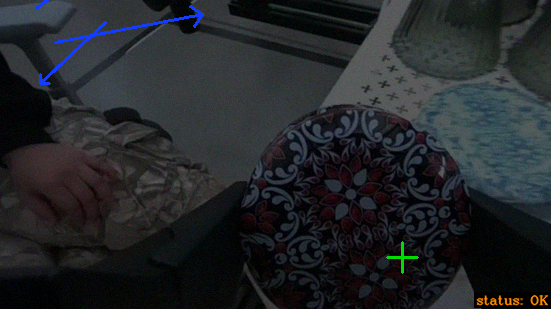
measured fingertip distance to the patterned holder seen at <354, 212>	2cm.
